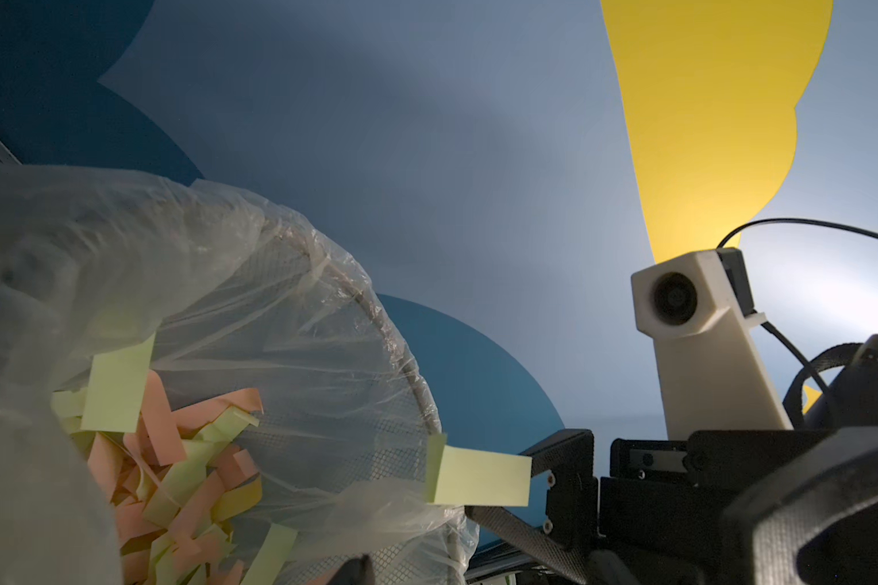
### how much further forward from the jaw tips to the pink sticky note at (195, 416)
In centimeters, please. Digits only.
16.1

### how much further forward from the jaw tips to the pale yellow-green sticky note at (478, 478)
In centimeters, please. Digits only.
4.3

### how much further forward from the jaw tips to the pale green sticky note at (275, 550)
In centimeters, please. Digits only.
11.6

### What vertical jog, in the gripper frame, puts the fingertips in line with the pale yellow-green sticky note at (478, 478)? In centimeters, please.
2.2 down

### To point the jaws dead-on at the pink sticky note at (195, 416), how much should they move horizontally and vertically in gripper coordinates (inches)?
8.3 left and 3.5 down

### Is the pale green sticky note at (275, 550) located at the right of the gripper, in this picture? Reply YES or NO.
NO

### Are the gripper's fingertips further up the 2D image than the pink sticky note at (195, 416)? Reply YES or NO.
NO

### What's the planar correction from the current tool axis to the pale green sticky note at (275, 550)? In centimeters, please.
14.8 left and 16.2 down

